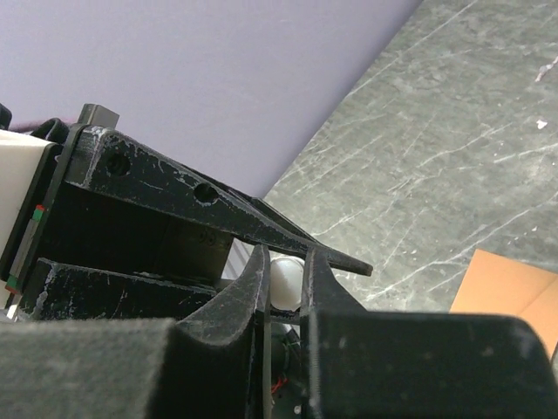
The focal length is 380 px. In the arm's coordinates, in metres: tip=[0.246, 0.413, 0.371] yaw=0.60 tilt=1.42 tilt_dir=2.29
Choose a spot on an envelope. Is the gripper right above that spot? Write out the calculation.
Envelope: at (510, 288)
Spot straight below the gripper: (514, 355)
Error right in the picture ≈ 0.013 m
Error up in the picture ≈ 0.069 m
Picture right, in the arm's axes = (cos(yaw), sin(yaw)) = (cos(0.60), sin(0.60)) = (0.825, 0.565)
Picture up, in the arm's axes = (-sin(yaw), cos(yaw)) = (-0.565, 0.825)
Move = error right * picture right + error up * picture up = 0.013 * (0.825, 0.565) + 0.069 * (-0.565, 0.825) = (-0.028, 0.064) m
New position = tip + move = (0.246, 0.413) + (-0.028, 0.064) = (0.218, 0.477) m
Length of the move = sqrt((-0.028)^2 + 0.064^2) = 0.070 m
Lined up (within 0.02 m)? 0.070 >= 0.02, so no
